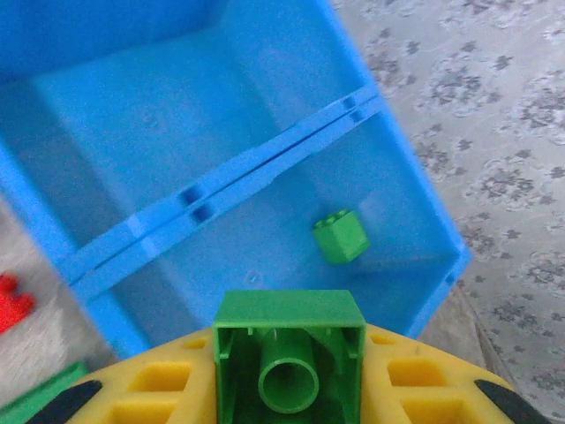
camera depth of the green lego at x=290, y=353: 7.3 centimetres
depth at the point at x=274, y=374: 8.2 centimetres
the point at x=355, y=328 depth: 7.4 centimetres
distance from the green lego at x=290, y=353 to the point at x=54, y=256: 16.9 centimetres
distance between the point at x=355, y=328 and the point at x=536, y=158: 35.0 centimetres
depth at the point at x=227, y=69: 32.2 centimetres
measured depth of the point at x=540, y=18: 27.5 centimetres
